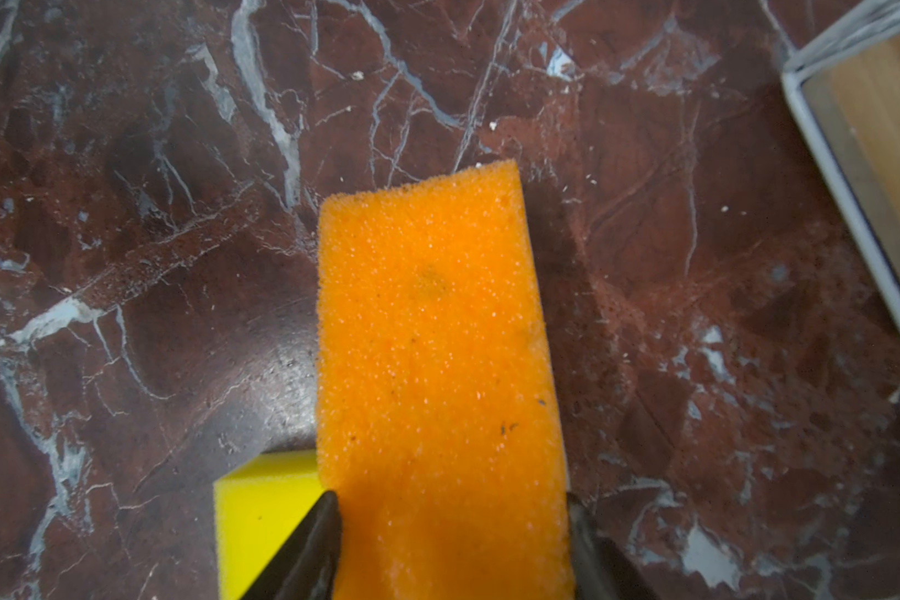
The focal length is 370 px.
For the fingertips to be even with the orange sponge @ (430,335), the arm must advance 27 mm.
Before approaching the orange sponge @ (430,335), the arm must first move 2 mm to the left and 31 mm up.
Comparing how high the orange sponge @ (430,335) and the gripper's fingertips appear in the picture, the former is higher.
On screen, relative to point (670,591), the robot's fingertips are higher.
